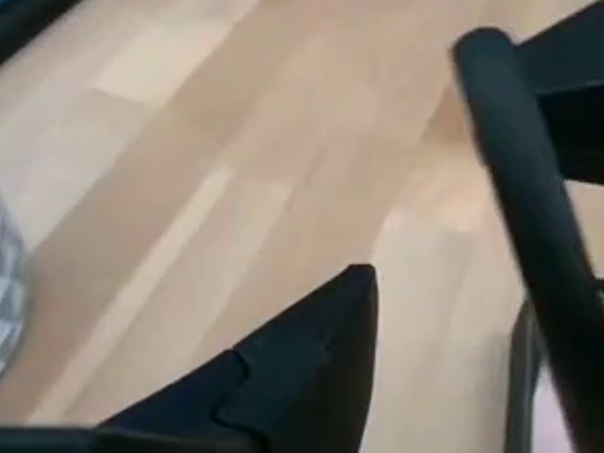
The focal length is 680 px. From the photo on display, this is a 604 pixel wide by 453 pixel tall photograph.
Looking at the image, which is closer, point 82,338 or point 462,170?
point 82,338

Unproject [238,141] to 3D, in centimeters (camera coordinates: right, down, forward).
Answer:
(-3.3, -4.6, 37.8)

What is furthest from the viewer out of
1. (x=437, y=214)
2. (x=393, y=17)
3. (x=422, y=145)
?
(x=393, y=17)

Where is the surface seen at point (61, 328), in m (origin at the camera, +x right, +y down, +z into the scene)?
(-0.099, 0.042, 0.310)

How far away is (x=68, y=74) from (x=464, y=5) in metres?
0.259

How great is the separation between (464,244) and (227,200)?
12.1cm

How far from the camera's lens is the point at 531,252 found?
8.8cm

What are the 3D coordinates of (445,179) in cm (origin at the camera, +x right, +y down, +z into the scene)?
(7.7, -2.5, 35.6)

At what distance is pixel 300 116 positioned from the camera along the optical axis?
1.276ft

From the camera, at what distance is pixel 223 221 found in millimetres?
344

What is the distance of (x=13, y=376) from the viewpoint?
298mm

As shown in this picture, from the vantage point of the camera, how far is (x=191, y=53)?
1.393ft

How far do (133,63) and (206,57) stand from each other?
4.2cm

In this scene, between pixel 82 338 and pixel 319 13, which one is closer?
pixel 82 338

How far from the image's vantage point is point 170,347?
0.992 feet

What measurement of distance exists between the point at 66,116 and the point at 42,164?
0.036m

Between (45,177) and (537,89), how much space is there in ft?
0.990

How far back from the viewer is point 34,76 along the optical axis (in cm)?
41.2

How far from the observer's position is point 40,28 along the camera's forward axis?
43.7 centimetres

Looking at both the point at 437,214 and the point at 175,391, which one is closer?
the point at 175,391

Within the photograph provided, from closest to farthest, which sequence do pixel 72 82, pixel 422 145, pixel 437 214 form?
pixel 437 214 < pixel 422 145 < pixel 72 82

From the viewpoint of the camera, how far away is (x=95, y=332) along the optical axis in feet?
1.010
